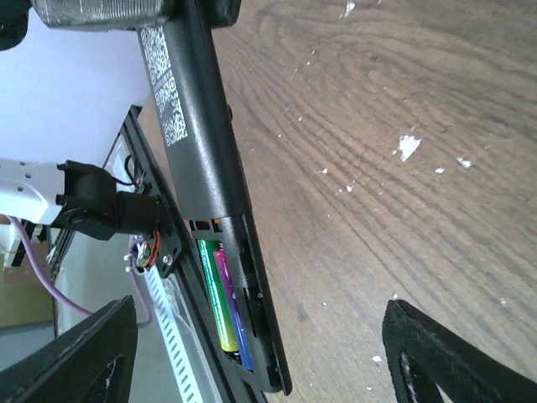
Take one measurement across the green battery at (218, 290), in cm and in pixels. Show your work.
Real size ≈ 4.1 cm
Edges: (207, 241), (232, 352)
Apparent size = √((232 − 207)² + (352 − 241)²) = 114 px
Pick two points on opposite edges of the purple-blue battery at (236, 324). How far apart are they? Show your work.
Real size ≈ 4.2 cm
Edges: (218, 250), (248, 369)
Apparent size = √((248 − 218)² + (369 − 250)²) = 123 px
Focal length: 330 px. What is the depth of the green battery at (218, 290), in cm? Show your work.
Distance = focal length × real size / apparent size = 330 × 4.1 / 114 = 11.9 cm
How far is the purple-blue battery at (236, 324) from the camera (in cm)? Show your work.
Distance = focal length × real size / apparent size = 330 × 4.2 / 123 = 11.3 cm
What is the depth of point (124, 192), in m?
0.475
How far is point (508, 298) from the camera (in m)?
0.195
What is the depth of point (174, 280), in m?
0.454
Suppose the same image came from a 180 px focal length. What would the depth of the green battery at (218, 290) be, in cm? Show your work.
Distance = focal length × real size / apparent size = 180 × 4.1 / 114 = 6.5 cm
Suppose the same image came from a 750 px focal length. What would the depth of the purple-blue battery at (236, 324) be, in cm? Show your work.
Distance = focal length × real size / apparent size = 750 × 4.2 / 123 = 25.6 cm
